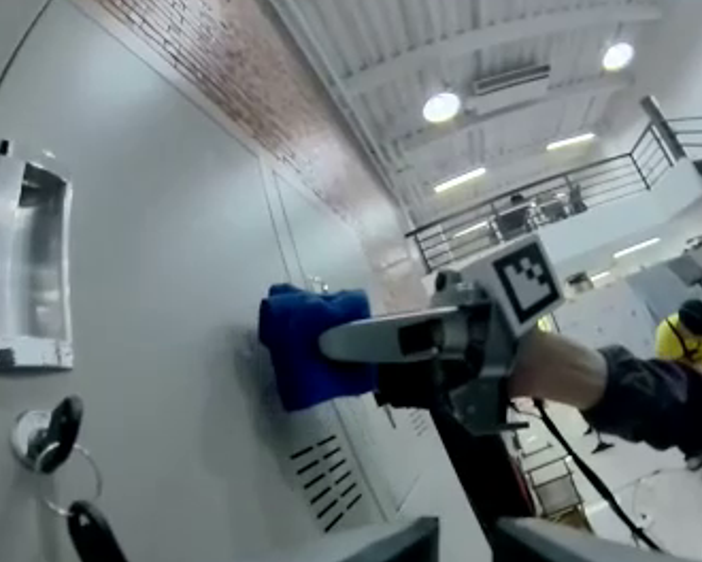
From the spot at (x=598, y=184), how far is the cloth at (x=307, y=341)? Tell me briefly. The distance is about 5.699 m.
Depth estimate for the cloth at (x=307, y=341), please. Tell me briefly. Around 0.210 m.
Tell me which of the spot at (x=362, y=516) and the spot at (x=235, y=541) sits nearer to the lens. Tell me briefly. The spot at (x=235, y=541) is the nearer one.
Say whether the spot at (x=441, y=367) is located less than 0.09 m from the camera that shot this. Write 1 for yes and 0 for no. 0
Between the spot at (x=549, y=154) and the spot at (x=252, y=290), which is at greater depth? Tell me briefly. The spot at (x=549, y=154) is more distant.
which is nearer, the spot at (x=220, y=124) or the spot at (x=598, y=184)
Tell me briefly. The spot at (x=220, y=124) is nearer the lens.
In the actual world, the spot at (x=441, y=367) is how far from the spot at (x=362, y=516)? Tell me briefly. My estimate is 0.144 m.
